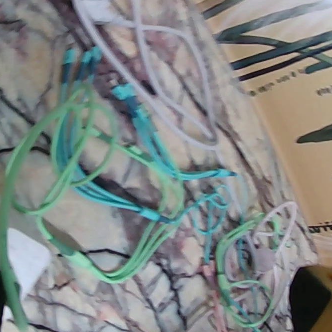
Give me the side offset to the white charger at (19, 259), measured from the fingertips. Answer in a sentence. The lateral move that lines the hand up with the white charger at (19, 259) is 0.057 meters to the left.
In the direction the fingers point, how far is the white charger at (19, 259) ahead of the jaws? Answer in a sentence. The approach depth from the fingertips to the white charger at (19, 259) is about 0.041 meters.
